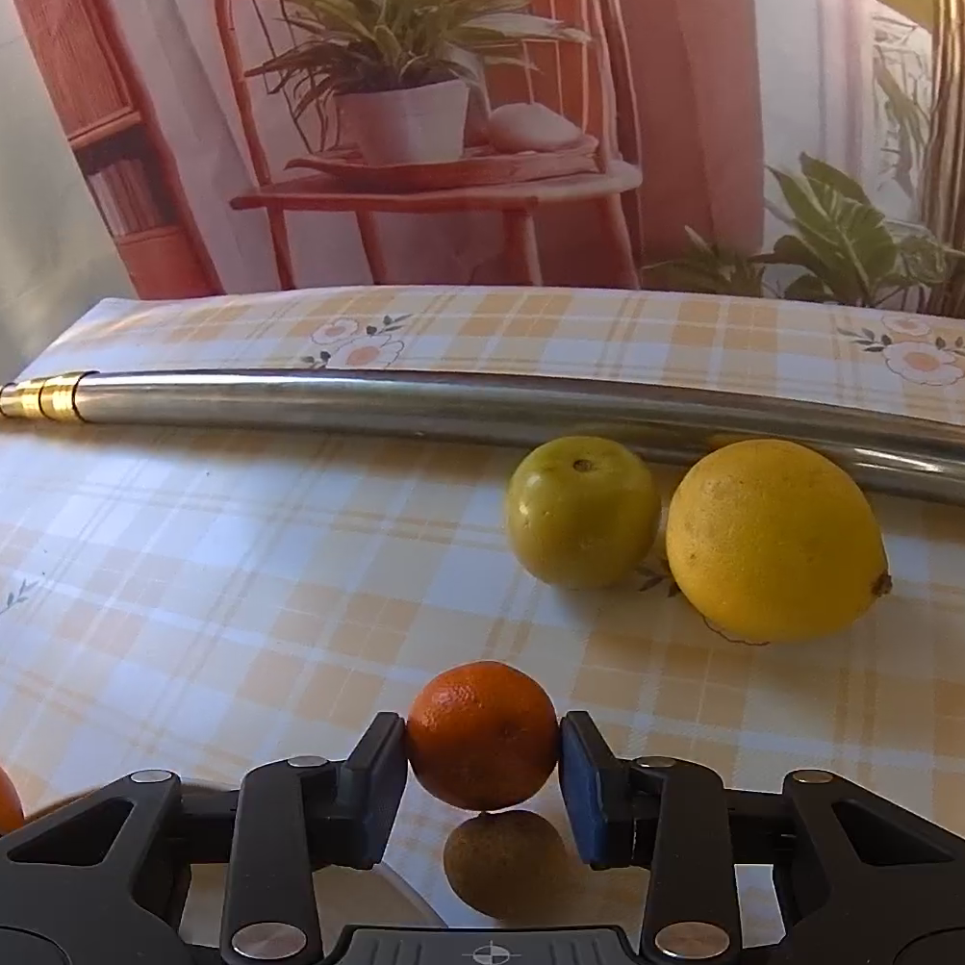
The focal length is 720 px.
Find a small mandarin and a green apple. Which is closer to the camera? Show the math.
Small mandarin: pixel (481, 734), depth ≈ 12.2 cm
Green apple: pixel (580, 510), depth ≈ 20.2 cm
Depths: 12.2 < 20.2
Answer: small mandarin
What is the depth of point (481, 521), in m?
0.25
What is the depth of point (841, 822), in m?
0.08
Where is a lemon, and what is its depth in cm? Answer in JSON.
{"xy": [774, 539], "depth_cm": 17.2}
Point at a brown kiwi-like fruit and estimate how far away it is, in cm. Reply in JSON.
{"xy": [502, 862], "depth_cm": 15.6}
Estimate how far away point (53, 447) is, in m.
0.37
